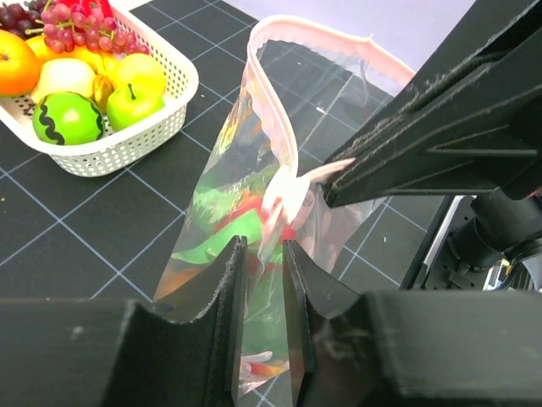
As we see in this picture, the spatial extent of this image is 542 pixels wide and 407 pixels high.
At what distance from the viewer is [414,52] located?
2.028 ft

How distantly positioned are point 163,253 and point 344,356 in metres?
0.399

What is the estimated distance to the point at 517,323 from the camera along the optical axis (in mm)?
33

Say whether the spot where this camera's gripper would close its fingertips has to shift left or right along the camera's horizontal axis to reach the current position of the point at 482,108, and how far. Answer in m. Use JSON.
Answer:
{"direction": "right", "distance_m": 0.066}

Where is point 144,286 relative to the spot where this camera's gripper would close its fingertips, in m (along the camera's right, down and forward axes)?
(-0.147, 0.077, 0.240)

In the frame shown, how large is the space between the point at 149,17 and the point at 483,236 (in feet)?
2.322

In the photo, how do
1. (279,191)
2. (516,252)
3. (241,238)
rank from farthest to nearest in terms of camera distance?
(516,252), (241,238), (279,191)

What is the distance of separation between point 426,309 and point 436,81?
0.096 m

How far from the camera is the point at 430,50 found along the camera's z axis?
0.600m

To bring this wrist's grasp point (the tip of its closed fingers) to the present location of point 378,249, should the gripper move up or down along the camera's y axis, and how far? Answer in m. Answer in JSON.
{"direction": "down", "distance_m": 0.044}

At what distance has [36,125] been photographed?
15.81 inches

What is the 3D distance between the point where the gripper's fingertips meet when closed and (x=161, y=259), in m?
0.296

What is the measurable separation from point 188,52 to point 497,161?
2.017 ft

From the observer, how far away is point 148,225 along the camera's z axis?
1.408 ft

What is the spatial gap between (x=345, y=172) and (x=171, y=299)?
0.070m

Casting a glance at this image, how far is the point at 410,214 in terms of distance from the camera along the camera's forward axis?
0.505 m

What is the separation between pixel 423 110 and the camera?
0.355 ft

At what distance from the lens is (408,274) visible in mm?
450

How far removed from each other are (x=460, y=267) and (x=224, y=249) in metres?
0.429

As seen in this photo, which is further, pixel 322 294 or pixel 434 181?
pixel 434 181

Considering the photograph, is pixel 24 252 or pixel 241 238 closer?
pixel 241 238

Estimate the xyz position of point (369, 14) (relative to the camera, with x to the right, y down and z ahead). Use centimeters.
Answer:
(18.6, -36.1, 62.6)

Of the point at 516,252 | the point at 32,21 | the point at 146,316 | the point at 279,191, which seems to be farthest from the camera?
the point at 32,21

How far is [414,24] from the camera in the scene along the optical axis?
590 mm

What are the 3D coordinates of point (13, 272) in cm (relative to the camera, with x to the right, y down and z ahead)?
(-29.5, 7.7, 37.5)

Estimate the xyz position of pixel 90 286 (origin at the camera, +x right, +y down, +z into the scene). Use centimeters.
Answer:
(-20.9, 9.3, 38.0)

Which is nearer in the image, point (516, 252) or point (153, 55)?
point (516, 252)
